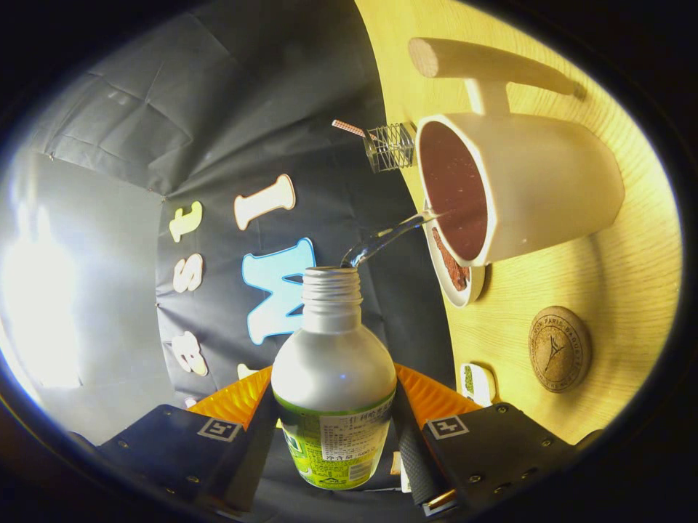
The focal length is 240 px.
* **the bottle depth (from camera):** 8.5 centimeters
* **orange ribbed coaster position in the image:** Not in this picture
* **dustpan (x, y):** Can't see any dustpan
